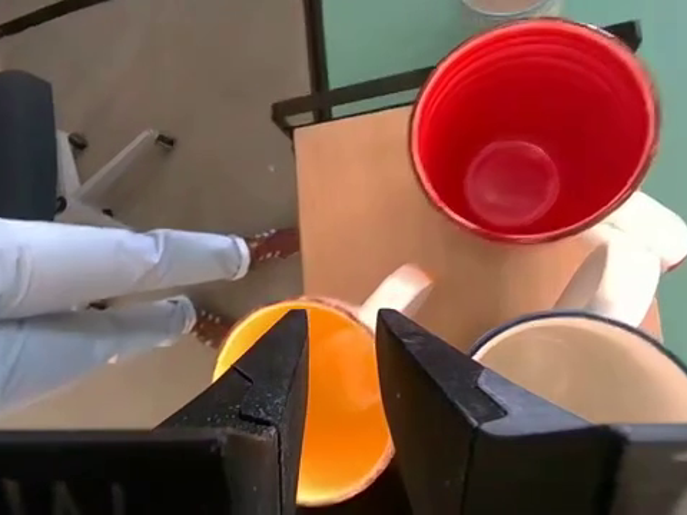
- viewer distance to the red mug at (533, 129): 25 centimeters
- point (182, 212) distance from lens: 152 centimeters
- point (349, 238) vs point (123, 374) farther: point (123, 374)
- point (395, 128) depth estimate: 30 centimeters
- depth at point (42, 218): 104 centimeters
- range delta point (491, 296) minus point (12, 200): -72 centimeters
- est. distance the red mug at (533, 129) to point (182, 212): 142 centimeters
